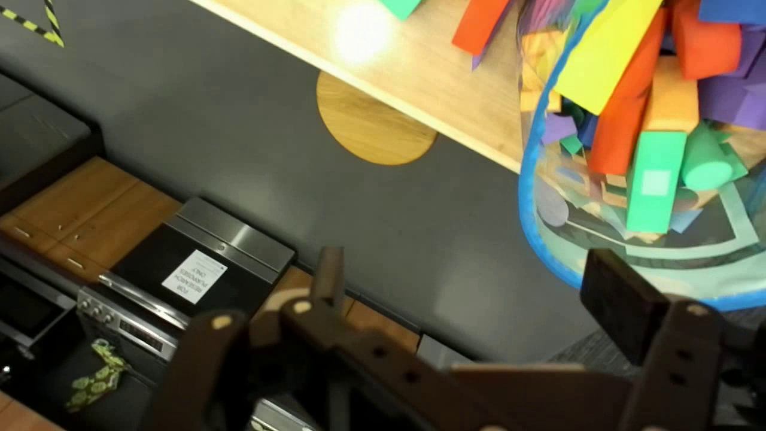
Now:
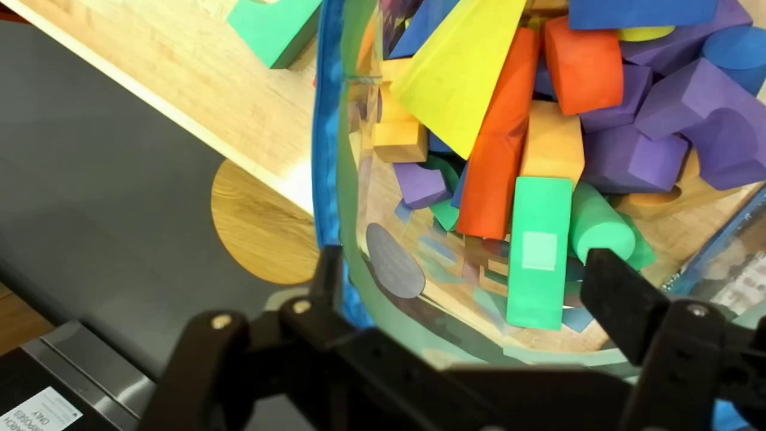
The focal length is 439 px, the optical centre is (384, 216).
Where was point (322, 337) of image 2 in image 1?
on the gripper
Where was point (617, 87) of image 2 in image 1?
[733, 58]
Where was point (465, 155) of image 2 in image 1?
[597, 113]
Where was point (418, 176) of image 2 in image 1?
[554, 123]
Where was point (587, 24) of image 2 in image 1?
[714, 18]
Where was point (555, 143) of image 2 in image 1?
[674, 102]
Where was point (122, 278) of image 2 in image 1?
[225, 158]
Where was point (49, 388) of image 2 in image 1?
[196, 250]
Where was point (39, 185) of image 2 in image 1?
[131, 83]
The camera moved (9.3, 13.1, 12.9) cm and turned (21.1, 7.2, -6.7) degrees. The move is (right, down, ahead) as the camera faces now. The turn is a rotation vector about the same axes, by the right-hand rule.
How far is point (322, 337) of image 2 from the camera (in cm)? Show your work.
In image 1: it moves with the camera, so can't triangulate
Estimated depth ≈ 10.0 cm
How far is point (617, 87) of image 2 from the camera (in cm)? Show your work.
In image 1: (733, 58)
Lens distortion: small
Without the rotation = (733, 58) rotated by (-21.1, -7.2, 6.7) degrees = (644, 265)
Shift in y = 265 - 87 = 178 px
Pixels from centre = 265 - 216 = 49 px
Depth = (focal length × move down - pixels from centre × move ahead) / shift = (439 × 13.1 - 49 × 12.9) / 178 = (5750.9 - 632.1) / 178 = 5118.8 / 178 = 28.8 cm
